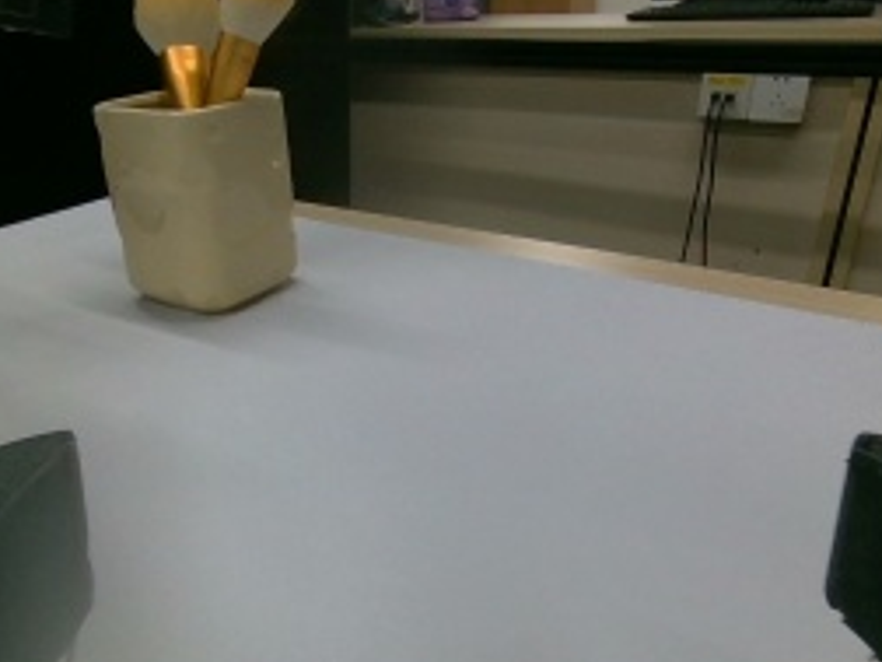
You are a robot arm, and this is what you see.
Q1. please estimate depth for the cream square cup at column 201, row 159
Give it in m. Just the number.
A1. 0.379

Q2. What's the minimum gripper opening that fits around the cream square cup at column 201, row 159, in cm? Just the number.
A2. 10.0

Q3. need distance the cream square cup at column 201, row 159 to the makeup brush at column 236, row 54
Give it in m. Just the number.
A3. 0.063

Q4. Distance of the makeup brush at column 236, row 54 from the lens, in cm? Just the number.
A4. 39.4

